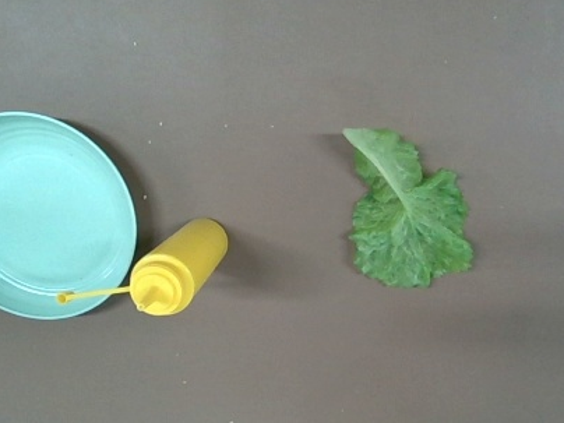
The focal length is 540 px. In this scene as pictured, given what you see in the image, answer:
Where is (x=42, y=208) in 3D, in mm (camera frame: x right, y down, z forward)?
(-231, -1, 549)

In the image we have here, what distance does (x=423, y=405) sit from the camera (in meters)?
0.545

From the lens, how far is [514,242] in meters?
0.503

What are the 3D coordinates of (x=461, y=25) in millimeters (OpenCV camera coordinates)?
(158, -162, 474)

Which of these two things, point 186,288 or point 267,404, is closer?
point 186,288

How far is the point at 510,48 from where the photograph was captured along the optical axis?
1.549 ft

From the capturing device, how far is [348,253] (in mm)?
525

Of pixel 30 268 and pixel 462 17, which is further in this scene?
pixel 30 268

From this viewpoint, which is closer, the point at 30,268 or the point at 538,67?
the point at 538,67

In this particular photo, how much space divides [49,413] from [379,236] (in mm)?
411

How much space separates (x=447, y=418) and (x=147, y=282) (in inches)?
13.94

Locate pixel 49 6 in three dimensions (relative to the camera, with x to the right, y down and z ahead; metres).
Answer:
(-0.205, -0.181, 0.515)

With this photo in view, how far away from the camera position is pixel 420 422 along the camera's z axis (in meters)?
0.549

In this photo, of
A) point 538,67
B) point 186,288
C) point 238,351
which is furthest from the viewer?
point 238,351

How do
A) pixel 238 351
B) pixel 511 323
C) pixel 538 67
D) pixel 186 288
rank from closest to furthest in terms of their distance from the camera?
pixel 186 288 → pixel 538 67 → pixel 511 323 → pixel 238 351

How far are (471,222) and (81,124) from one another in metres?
0.379

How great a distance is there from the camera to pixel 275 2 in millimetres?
490

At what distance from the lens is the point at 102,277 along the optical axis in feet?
1.783

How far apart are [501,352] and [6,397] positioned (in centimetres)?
53.4

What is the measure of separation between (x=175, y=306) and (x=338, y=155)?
21.1 centimetres

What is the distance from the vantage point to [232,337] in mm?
556

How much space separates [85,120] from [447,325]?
401 mm

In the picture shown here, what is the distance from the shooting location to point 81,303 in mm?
544
